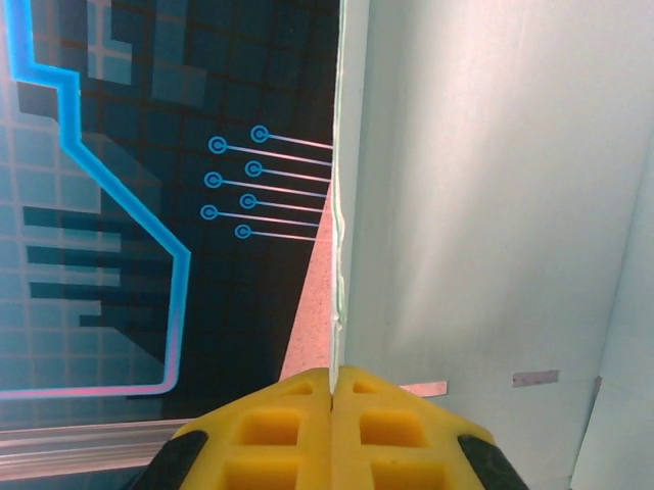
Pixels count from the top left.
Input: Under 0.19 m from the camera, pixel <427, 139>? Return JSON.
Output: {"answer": true}
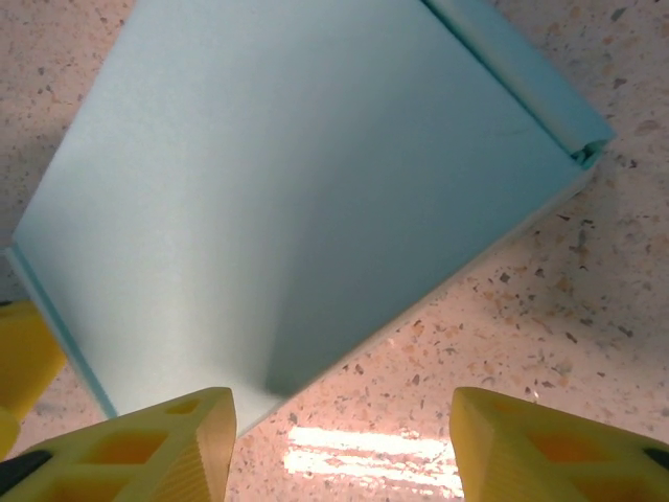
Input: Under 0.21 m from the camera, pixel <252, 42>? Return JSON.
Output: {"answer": true}
